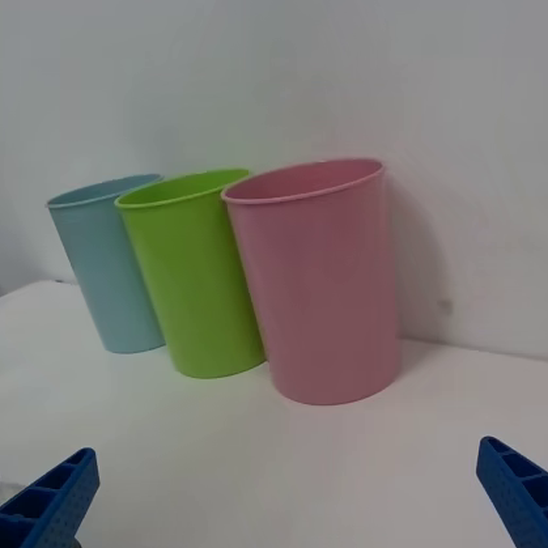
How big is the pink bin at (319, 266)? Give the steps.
Physical size ≈ 26.5 cm
Edge pixels: (301, 166), (334, 403)
Size in pixels = √((334 - 301)² + (403 - 166)²) = 239 px
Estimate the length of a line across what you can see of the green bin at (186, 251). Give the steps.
Physical size ≈ 26.5 cm
Edge pixels: (180, 177), (212, 377)
Size in pixels = √((212 - 180)² + (377 - 177)²) = 203 px
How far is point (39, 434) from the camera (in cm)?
58.3
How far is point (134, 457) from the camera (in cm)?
51.5
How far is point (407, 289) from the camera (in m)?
0.601
